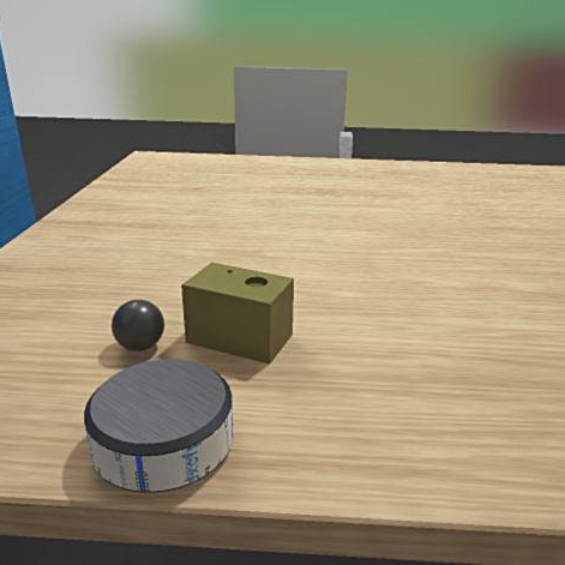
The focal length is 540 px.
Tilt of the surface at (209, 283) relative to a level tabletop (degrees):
1
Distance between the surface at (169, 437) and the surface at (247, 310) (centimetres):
12.9
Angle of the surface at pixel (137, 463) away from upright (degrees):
0
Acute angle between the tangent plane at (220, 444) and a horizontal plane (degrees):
90
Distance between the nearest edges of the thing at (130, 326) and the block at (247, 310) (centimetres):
1.5
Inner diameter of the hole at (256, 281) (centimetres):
1.8
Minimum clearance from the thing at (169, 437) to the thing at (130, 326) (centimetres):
5.0
